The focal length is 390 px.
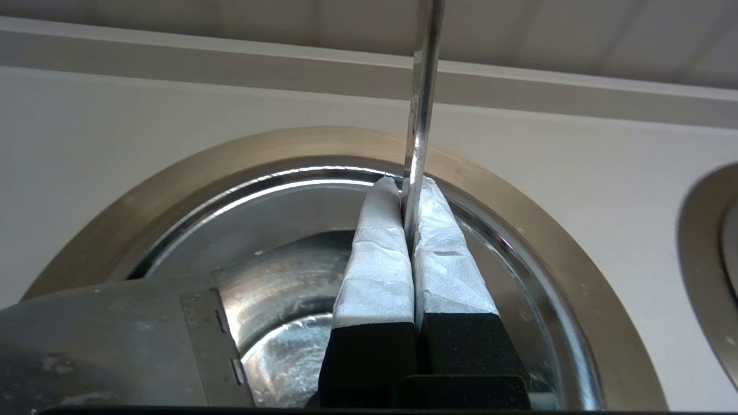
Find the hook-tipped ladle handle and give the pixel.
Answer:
(424, 83)

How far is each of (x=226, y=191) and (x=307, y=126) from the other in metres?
0.081

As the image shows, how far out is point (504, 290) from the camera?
208 mm

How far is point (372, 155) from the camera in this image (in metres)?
0.245

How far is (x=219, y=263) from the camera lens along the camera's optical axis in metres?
0.197

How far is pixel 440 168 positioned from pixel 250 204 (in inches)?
4.66

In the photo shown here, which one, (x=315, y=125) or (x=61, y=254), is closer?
(x=61, y=254)

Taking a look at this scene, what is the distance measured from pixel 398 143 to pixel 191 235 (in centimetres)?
13.7

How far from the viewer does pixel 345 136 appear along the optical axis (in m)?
0.251

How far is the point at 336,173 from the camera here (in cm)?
23.6

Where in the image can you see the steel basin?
(284,342)

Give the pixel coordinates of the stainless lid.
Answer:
[107,342]

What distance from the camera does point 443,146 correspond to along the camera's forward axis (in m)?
0.273

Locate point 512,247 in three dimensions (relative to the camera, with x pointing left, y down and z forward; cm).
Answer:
(-8.3, 2.3, 22.1)

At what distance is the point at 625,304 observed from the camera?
0.219 meters

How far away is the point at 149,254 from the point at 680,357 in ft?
0.928

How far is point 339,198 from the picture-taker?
22.9cm

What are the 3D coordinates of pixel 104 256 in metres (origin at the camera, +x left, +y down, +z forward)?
(0.131, 0.024, 0.188)

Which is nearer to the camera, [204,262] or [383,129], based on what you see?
[204,262]
